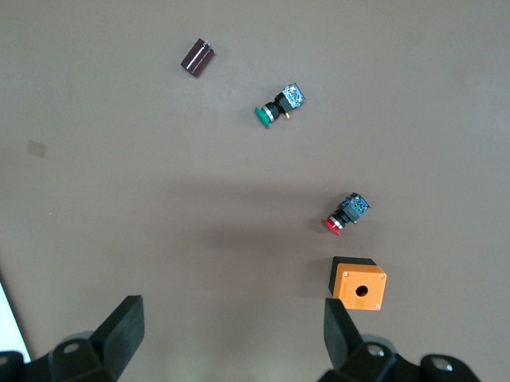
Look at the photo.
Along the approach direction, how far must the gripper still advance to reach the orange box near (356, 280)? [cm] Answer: 34.6 centimetres
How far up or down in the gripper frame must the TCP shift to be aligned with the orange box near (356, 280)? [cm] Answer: down 13.2 centimetres
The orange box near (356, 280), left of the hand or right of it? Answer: right
